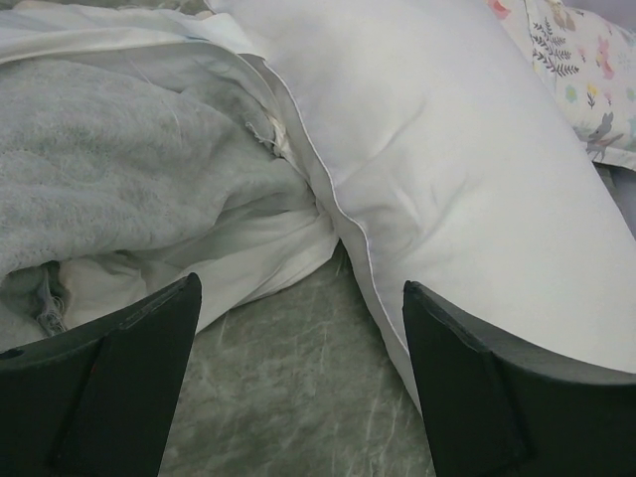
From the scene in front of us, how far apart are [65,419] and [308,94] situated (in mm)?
301

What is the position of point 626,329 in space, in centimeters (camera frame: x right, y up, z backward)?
(24.3, -6.9, -30.1)

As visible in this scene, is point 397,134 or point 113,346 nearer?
point 113,346

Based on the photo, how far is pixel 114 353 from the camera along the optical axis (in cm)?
8.8

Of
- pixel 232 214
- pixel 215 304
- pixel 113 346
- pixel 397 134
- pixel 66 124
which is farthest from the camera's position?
pixel 232 214

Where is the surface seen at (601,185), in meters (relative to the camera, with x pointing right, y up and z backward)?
(0.257, 0.050, -0.347)

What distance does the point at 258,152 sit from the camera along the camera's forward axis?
1.245 ft

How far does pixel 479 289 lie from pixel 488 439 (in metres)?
0.216

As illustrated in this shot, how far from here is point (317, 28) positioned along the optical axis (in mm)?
317

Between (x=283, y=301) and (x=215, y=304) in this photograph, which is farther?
(x=283, y=301)

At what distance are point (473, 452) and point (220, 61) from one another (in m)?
0.334

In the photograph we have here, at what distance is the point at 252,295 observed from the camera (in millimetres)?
365

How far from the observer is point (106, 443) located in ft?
0.278

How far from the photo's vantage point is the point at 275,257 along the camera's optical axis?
0.368m

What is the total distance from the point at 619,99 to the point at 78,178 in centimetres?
76.6

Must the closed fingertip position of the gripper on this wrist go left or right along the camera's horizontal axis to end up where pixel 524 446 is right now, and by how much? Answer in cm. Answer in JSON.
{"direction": "right", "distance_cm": 4.0}

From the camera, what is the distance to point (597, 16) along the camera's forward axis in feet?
2.155

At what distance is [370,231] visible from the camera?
30.7cm

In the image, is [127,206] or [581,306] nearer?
[127,206]

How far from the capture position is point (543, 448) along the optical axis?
61 mm

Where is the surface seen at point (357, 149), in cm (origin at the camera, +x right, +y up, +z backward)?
(3.1, 7.0, -29.9)

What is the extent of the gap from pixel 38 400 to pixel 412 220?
24.8cm

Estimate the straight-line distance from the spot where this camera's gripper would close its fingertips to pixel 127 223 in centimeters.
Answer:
13.2

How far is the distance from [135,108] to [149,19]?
11.0cm

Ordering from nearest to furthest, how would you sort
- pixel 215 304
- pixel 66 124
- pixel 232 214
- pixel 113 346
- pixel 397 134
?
1. pixel 113 346
2. pixel 66 124
3. pixel 397 134
4. pixel 215 304
5. pixel 232 214

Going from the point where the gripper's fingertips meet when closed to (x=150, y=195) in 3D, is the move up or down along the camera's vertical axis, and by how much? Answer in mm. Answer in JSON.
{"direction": "up", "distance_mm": 47}

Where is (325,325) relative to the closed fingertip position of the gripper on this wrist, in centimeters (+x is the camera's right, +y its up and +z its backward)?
(1.5, -6.9, -25.3)
